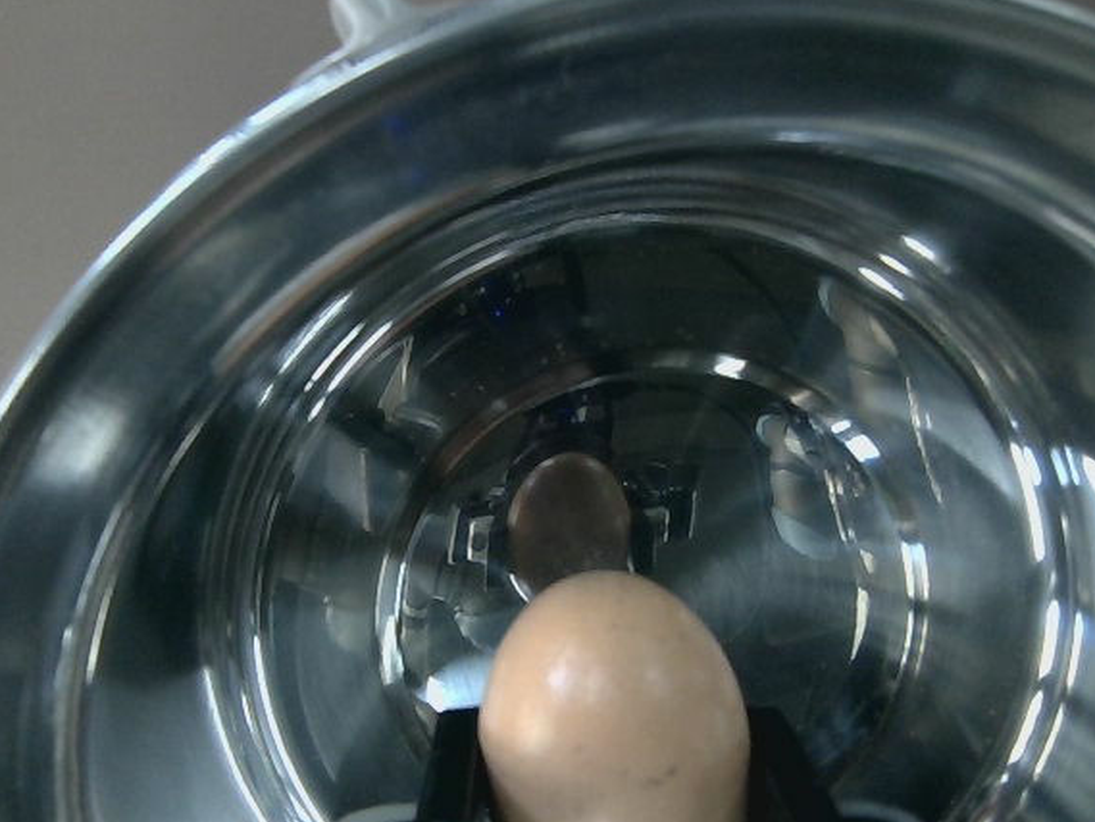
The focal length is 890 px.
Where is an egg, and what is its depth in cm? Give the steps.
Position in the image: (614, 726)
Endpoints: (480, 736), (747, 736)
Span in pixels = 747 − 480 = 267 px
Physical span ≈ 4.1 cm
Distance from the camera = focal length × physical span ÷ span in pixels = 890 × 4.1 ÷ 267 = 13.7 cm
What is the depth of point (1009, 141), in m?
0.128
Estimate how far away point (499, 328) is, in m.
0.191
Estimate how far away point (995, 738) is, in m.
0.192
